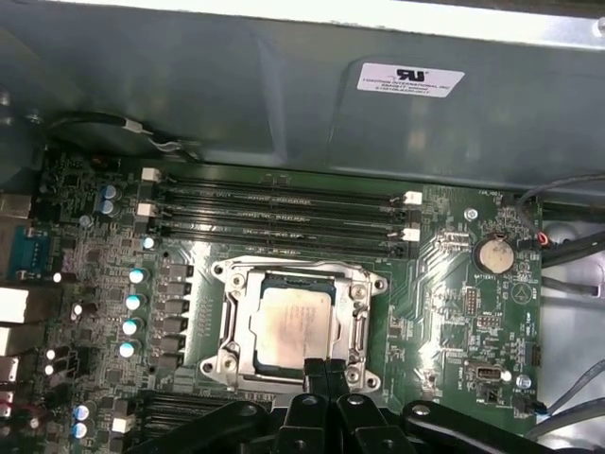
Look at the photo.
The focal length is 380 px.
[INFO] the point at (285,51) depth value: 4.2 in
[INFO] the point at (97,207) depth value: 8.8 in
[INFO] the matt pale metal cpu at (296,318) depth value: 8.2 in
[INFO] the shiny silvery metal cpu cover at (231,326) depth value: 8.3 in
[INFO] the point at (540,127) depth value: 5.5 in
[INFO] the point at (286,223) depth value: 8.6 in
